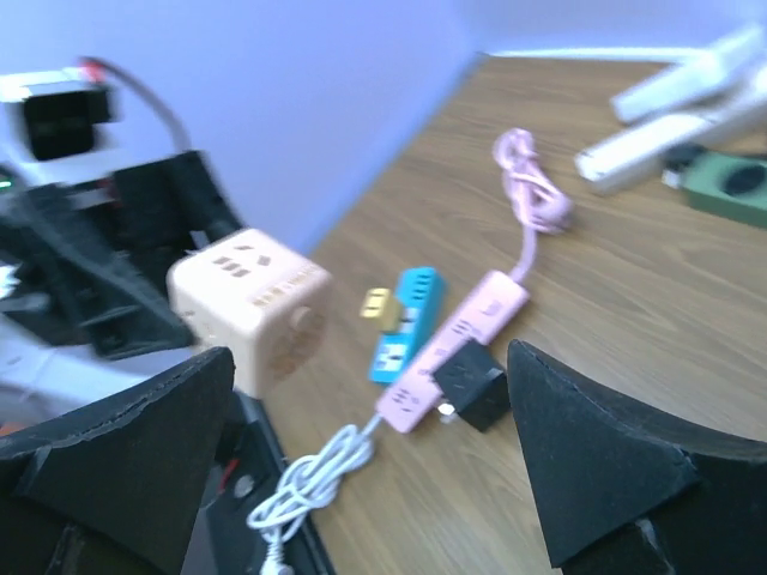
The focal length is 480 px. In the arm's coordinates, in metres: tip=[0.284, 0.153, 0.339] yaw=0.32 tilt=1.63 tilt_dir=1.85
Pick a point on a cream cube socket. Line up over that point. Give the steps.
Cream cube socket: at (248, 296)
Where the gripper would land: (630, 569)
Offset right in the image ≈ -0.062 m
Offset up in the image ≈ 0.052 m
Image right, in the arm's axes = (cos(yaw), sin(yaw)) = (cos(0.32), sin(0.32)) = (0.949, 0.315)
Image up, in the arm's axes = (-sin(yaw), cos(yaw)) = (-0.315, 0.949)
Move = offset right * image right + offset up * image up = -0.062 * (0.949, 0.315) + 0.052 * (-0.315, 0.949) = (-0.075, 0.030) m
Goal = tip + move = (0.284, 0.153) + (-0.075, 0.030) = (0.209, 0.183) m
Distance to move = sqrt((-0.075)^2 + 0.030^2) = 0.081 m
Lined up before moving (within 0.02 m)? 0.081 >= 0.02, so no
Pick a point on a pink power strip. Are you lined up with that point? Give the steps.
Pink power strip: at (494, 302)
Where the gripper would land: (630, 569)
Offset right in the image ≈ -0.042 m
Offset up in the image ≈ 0.247 m
Image right, in the arm's axes = (cos(yaw), sin(yaw)) = (cos(0.32), sin(0.32)) = (0.949, 0.315)
Image up, in the arm's axes = (-sin(yaw), cos(yaw)) = (-0.315, 0.949)
Move = offset right * image right + offset up * image up = -0.042 * (0.949, 0.315) + 0.247 * (-0.315, 0.949) = (-0.118, 0.221) m
Goal = tip + move = (0.284, 0.153) + (-0.118, 0.221) = (0.166, 0.374) m
Distance to move = sqrt((-0.118)^2 + 0.221^2) = 0.251 m
Lined up (within 0.02 m)? 0.251 >= 0.02, so no
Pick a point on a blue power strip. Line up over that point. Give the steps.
Blue power strip: at (422, 288)
Where the gripper would land: (630, 569)
Offset right in the image ≈ -0.125 m
Offset up in the image ≈ 0.315 m
Image right, in the arm's axes = (cos(yaw), sin(yaw)) = (cos(0.32), sin(0.32)) = (0.949, 0.315)
Image up, in the arm's axes = (-sin(yaw), cos(yaw)) = (-0.315, 0.949)
Move = offset right * image right + offset up * image up = -0.125 * (0.949, 0.315) + 0.315 * (-0.315, 0.949) = (-0.218, 0.260) m
Goal = tip + move = (0.284, 0.153) + (-0.218, 0.260) = (0.066, 0.413) m
Distance to move = sqrt((-0.218)^2 + 0.260^2) = 0.339 m
Lined up before moving (within 0.02 m)? 0.339 >= 0.02, so no
